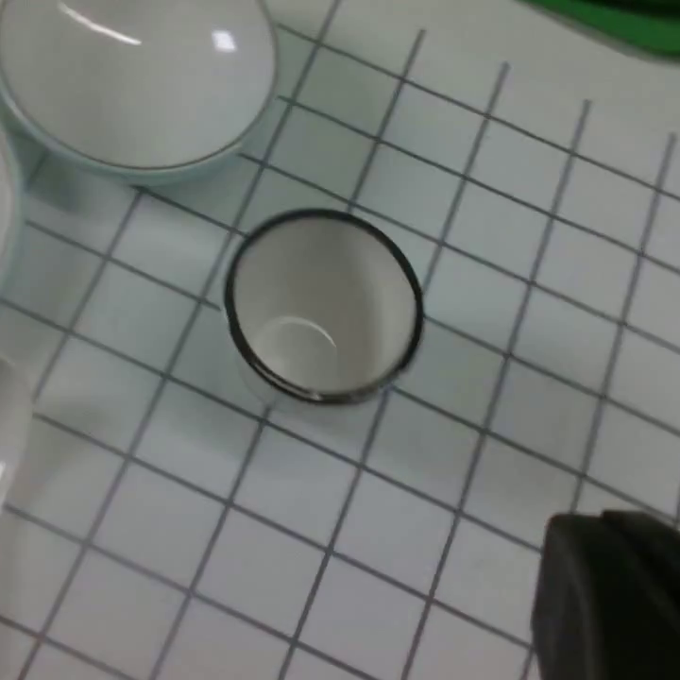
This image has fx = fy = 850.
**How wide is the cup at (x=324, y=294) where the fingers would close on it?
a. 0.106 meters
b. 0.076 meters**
b

